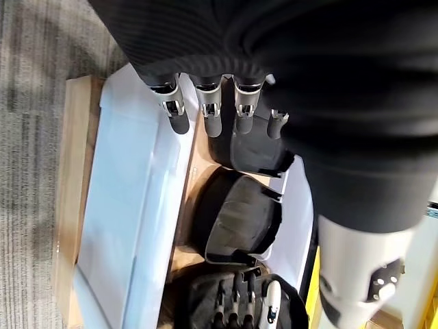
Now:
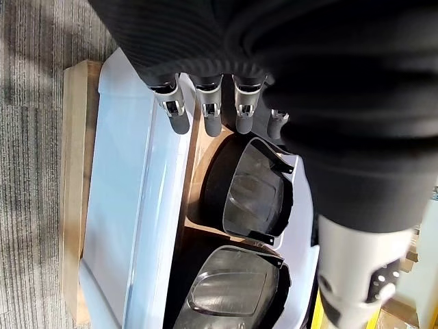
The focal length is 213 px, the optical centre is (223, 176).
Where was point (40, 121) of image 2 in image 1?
[41, 128]
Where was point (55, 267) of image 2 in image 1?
[48, 270]
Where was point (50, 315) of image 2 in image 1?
[41, 317]
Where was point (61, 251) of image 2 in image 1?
[55, 255]
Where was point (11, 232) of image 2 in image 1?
[6, 235]
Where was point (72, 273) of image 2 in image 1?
[65, 278]
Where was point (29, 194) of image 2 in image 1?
[26, 198]
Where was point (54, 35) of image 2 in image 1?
[58, 47]
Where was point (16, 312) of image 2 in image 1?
[7, 314]
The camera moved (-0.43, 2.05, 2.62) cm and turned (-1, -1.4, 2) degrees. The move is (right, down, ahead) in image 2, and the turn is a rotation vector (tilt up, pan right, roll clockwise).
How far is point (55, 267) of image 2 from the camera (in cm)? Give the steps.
In image 1: (48, 270)
Lens distortion: small
Corrected for the turn = (48, 270) rotated by (1, 1.4, -2) degrees = (61, 270)
Disparity in x = 61 - 55 = 6 px, too small to triangulate
Depth by eye ≈ 61.5 cm
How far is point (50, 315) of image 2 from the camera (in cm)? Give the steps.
In image 1: (41, 317)
Lens distortion: small
Corrected for the turn = (41, 317) rotated by (1, 1.4, -2) degrees = (57, 315)
Disparity in x = 57 - 50 = 7 px, too small to triangulate
Depth by eye ≈ 63.0 cm
